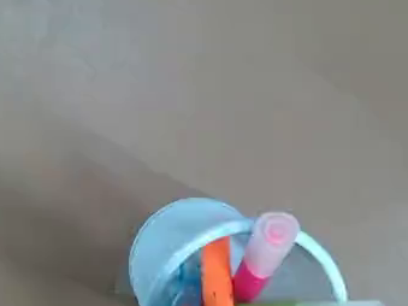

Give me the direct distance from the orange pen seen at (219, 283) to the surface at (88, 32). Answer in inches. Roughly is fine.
6
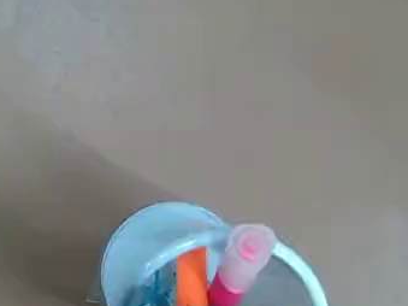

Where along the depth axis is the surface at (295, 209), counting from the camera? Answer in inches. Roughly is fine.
11
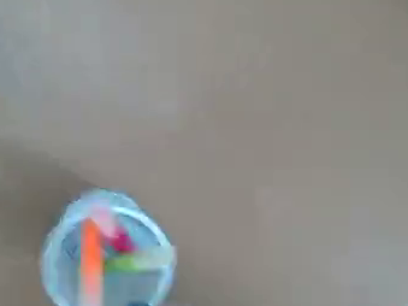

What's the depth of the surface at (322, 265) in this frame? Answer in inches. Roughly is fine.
18
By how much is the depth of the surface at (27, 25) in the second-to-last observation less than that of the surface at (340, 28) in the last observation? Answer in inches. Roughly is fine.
8
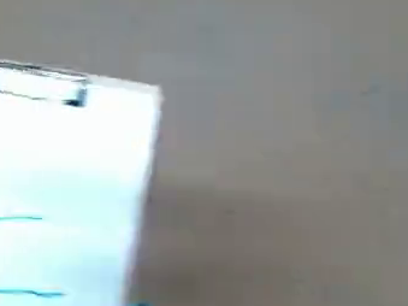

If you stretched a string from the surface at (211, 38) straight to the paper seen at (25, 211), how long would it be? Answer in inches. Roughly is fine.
9
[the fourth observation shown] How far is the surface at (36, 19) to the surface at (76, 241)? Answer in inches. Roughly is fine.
8
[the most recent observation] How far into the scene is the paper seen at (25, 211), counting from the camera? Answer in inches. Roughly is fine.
16
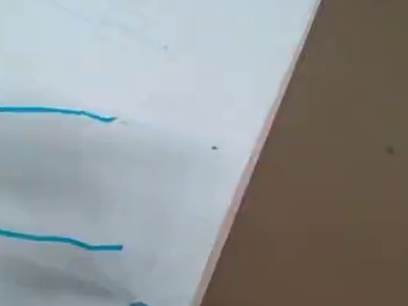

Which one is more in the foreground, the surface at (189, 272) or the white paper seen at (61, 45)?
white paper seen at (61, 45)
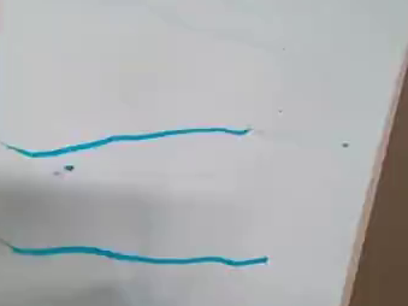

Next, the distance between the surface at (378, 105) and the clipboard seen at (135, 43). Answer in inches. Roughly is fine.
6
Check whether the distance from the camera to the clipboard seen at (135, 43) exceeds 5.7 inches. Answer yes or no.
yes
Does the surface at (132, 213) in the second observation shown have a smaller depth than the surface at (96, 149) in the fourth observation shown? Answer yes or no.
yes
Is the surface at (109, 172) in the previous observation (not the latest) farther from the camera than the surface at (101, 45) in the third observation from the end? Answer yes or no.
no
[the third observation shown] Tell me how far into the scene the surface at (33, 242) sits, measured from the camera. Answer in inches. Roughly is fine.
15
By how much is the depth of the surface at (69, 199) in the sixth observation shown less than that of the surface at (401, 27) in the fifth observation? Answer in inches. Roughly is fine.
2
